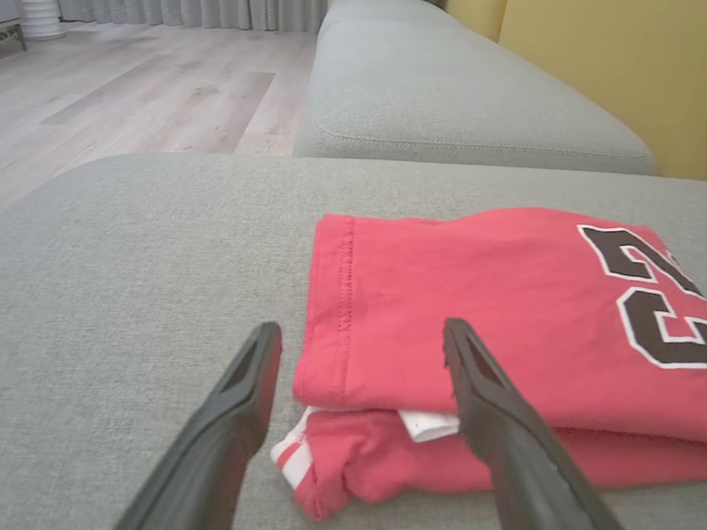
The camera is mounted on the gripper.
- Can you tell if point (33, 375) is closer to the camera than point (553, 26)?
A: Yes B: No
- A
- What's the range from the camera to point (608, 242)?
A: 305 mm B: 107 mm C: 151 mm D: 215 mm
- D
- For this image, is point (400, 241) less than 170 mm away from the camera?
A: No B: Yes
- A
